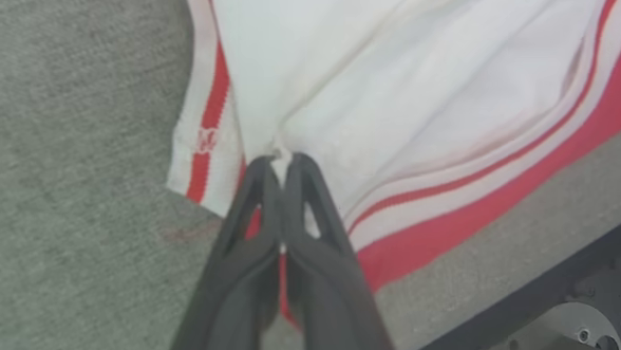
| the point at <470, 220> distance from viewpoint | 15.0cm |
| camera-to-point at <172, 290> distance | 12.5cm |
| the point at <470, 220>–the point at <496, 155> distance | 2.1cm |
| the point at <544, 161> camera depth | 15.0cm |
